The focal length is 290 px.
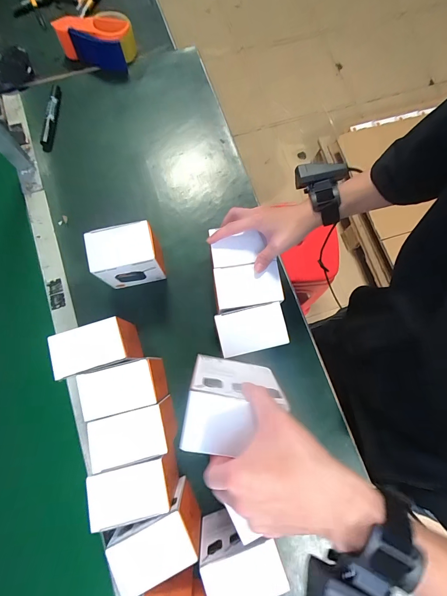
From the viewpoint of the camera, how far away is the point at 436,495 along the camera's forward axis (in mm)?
373

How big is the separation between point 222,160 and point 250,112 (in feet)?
3.451

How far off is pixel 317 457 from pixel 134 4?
3.400 feet

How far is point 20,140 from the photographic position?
584 millimetres

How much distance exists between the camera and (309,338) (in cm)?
53.3

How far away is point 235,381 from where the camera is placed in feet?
1.055

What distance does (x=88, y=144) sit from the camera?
59.2 centimetres

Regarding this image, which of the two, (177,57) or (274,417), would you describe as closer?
(274,417)

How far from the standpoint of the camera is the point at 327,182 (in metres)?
0.406

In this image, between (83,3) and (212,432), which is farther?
(83,3)

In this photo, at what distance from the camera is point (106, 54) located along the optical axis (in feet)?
1.959

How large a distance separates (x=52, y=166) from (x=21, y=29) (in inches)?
14.52

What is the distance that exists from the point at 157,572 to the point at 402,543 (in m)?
0.311

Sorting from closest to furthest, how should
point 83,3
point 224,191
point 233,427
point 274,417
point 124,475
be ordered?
point 274,417
point 233,427
point 124,475
point 224,191
point 83,3

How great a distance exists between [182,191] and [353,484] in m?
0.535

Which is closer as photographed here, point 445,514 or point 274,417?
point 274,417

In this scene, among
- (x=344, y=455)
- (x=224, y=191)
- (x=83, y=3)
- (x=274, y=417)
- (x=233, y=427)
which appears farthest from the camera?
(x=83, y=3)

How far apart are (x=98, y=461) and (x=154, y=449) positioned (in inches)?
2.88

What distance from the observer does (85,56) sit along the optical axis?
23.89 inches

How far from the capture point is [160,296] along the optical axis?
1.888 ft

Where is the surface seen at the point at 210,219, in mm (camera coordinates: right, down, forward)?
(-26, -155, 571)

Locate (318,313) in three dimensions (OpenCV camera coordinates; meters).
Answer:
(0.415, 0.068, 1.258)

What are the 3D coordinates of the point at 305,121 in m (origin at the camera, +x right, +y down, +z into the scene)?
(0.432, -0.934, 1.522)
